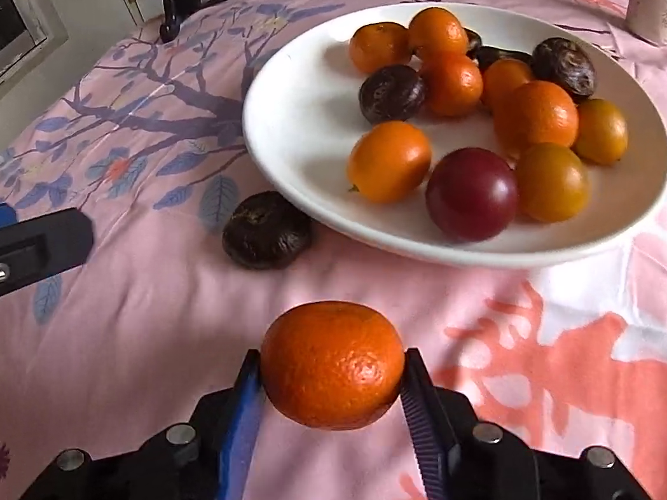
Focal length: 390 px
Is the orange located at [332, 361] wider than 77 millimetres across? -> Nope
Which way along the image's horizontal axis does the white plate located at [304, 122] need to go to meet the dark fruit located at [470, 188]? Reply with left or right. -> right
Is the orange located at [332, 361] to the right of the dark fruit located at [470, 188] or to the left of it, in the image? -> left
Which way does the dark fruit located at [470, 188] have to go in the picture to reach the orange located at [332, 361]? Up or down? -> down
